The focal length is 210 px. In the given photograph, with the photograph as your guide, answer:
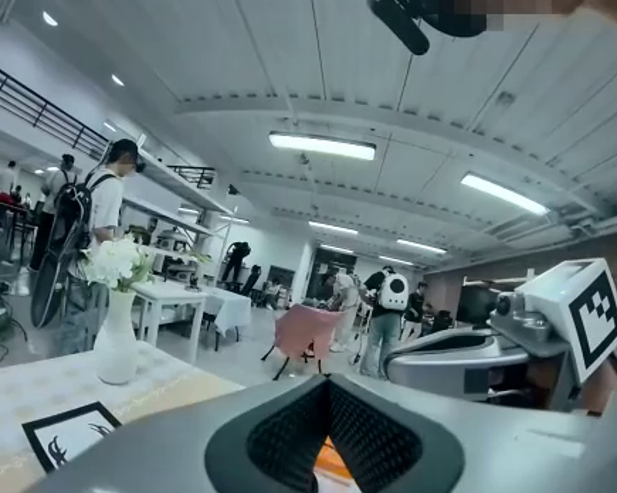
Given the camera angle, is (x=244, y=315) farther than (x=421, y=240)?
No

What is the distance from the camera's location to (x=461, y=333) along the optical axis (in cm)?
15.9

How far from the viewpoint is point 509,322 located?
0.413 ft

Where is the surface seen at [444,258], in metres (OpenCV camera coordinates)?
(3.304, 0.236, 4.609)

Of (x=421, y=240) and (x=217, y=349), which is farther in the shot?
(x=421, y=240)

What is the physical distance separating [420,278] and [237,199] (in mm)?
4946

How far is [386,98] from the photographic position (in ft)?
5.942

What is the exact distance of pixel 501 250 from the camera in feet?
12.269

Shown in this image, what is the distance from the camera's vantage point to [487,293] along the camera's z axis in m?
3.258

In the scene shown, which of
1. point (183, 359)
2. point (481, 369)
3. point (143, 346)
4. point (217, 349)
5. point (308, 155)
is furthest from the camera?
point (308, 155)

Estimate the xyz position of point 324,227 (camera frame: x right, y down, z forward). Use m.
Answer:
(0.354, -0.447, 4.924)

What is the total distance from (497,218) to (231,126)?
15.294 ft

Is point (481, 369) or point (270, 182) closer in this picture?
point (481, 369)

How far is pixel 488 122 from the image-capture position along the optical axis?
1548 millimetres

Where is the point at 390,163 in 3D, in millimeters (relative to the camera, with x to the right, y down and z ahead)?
(1140, -1198, 2833)

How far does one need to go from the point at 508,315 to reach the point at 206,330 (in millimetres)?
3526

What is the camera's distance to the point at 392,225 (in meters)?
4.674

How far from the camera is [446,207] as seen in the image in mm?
3451

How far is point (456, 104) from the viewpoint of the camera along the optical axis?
1.551 meters

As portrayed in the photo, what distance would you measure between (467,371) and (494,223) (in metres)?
4.703

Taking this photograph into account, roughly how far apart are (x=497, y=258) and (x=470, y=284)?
2.990ft

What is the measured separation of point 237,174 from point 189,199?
1377 millimetres

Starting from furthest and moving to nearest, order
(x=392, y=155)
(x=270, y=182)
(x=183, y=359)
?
(x=270, y=182)
(x=392, y=155)
(x=183, y=359)
